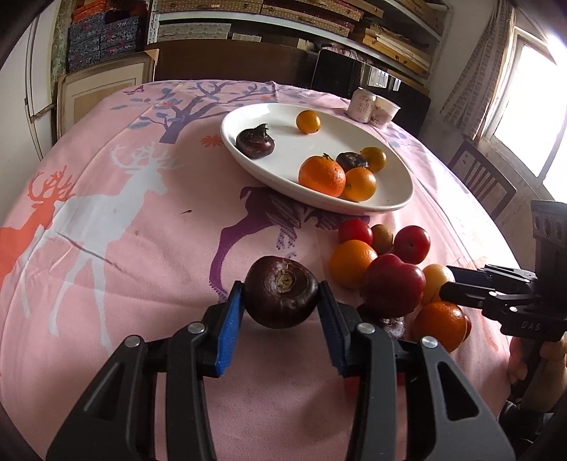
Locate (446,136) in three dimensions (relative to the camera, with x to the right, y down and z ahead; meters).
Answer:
(1.219, -0.713, 1.133)

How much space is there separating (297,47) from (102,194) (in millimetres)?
1314

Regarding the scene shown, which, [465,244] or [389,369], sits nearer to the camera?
[389,369]

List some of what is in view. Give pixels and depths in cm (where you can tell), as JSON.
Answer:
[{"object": "white oval plate", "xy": [283, 156], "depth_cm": 25.4}, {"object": "chair", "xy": [482, 177]}, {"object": "dark purple water chestnut", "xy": [282, 290]}]

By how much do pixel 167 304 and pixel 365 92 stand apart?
23.29 inches

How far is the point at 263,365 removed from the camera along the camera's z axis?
11.1 centimetres

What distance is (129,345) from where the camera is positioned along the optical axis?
0.060 m

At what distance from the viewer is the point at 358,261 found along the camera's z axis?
0.144 meters

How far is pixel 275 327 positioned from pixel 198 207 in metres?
0.123

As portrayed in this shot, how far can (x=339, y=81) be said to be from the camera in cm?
99.8

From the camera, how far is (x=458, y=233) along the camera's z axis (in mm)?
259

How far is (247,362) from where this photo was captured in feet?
0.361

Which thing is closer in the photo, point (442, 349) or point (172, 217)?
point (442, 349)

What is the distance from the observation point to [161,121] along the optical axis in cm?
27.8

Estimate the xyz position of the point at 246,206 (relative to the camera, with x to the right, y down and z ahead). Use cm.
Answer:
(-3.0, -2.4, 19.3)

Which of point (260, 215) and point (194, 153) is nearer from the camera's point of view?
point (260, 215)

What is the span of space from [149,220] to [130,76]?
3.811 feet

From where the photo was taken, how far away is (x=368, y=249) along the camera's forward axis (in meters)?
0.150
